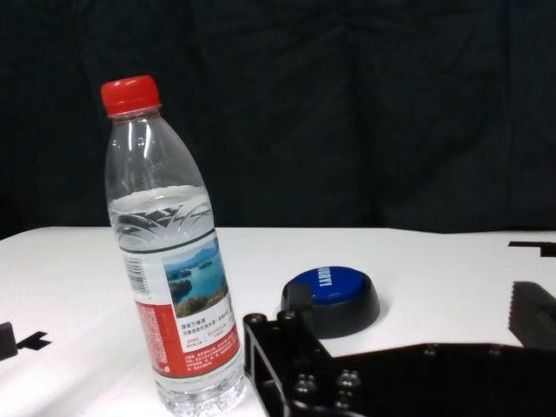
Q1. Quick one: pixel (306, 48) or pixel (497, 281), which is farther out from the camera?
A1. pixel (306, 48)

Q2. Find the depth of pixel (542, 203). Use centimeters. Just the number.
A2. 57.0

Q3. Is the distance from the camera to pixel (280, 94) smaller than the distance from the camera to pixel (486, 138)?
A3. no

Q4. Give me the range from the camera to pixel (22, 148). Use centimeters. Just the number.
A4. 84.8

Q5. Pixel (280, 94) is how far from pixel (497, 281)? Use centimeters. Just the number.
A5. 33.9

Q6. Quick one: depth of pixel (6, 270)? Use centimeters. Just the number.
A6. 74.4

